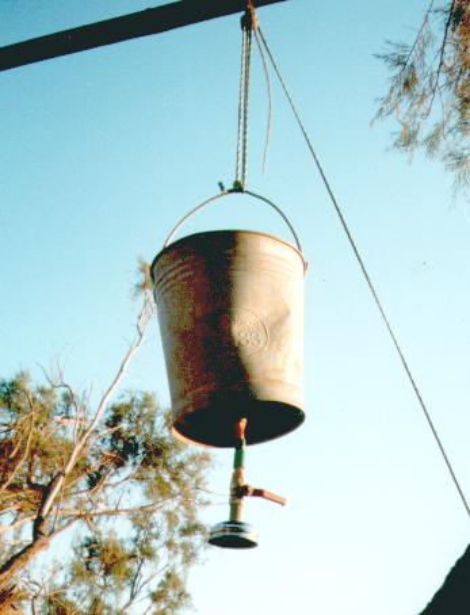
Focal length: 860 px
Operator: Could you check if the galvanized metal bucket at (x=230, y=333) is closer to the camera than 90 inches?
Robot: Yes.
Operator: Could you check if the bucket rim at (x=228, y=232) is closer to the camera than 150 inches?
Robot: Yes.
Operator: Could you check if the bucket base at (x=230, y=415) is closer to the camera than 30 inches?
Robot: No.
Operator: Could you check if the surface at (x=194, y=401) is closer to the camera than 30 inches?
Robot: No.
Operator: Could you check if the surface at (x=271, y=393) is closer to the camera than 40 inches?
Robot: No.
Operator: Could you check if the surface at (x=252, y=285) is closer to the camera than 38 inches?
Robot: No.
